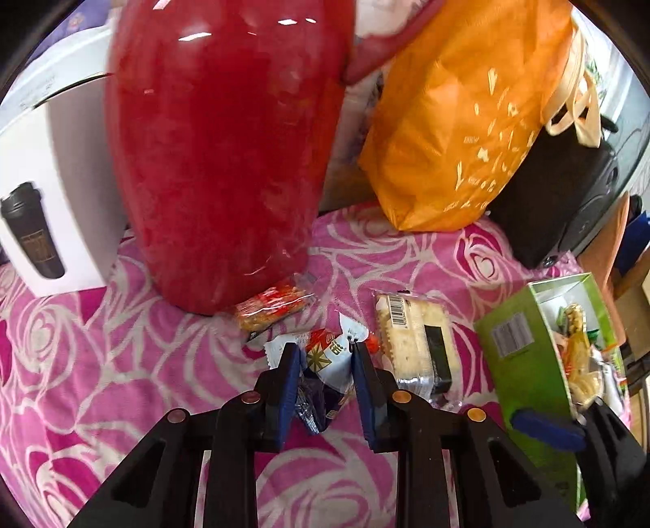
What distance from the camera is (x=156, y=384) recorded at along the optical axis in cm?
11.1

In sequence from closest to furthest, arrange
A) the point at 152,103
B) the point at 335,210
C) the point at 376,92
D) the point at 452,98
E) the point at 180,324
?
the point at 152,103 → the point at 452,98 → the point at 180,324 → the point at 376,92 → the point at 335,210

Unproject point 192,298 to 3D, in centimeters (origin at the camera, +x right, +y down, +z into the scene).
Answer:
(-8.3, 0.8, 14.0)

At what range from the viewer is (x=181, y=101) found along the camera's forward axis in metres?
0.066

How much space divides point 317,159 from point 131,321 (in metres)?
0.153

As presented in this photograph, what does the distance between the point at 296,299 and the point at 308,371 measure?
51 mm

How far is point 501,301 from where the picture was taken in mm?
218

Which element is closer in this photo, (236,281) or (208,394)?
(208,394)

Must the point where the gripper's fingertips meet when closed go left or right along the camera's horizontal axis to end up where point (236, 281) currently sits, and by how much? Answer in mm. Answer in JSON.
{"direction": "left", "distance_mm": 53}

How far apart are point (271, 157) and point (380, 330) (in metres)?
0.121

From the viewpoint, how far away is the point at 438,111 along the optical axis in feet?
0.340

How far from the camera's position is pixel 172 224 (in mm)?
110

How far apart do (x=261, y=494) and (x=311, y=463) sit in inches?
1.34

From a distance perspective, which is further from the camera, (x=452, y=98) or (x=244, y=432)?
(x=452, y=98)

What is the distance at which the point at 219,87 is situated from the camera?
67 mm

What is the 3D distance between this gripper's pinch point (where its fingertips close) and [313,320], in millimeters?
34

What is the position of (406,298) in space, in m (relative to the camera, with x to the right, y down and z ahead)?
(0.057, 0.010, 0.173)

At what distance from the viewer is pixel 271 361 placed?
0.127 m

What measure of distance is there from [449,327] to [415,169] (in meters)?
0.124

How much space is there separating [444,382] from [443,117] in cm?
16.3

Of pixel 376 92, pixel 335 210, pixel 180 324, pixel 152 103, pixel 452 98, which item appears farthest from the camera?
pixel 335 210

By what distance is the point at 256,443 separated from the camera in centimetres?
6.3

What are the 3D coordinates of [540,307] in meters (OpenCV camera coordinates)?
(0.152, 0.016, 0.129)

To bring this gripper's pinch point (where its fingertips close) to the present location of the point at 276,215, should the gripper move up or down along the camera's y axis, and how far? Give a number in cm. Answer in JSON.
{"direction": "up", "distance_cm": 7.4}

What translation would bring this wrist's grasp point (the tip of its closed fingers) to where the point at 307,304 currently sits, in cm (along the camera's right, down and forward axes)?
(-1.2, -2.3, 3.0)

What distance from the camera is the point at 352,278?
0.191m

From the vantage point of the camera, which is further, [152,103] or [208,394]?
[208,394]
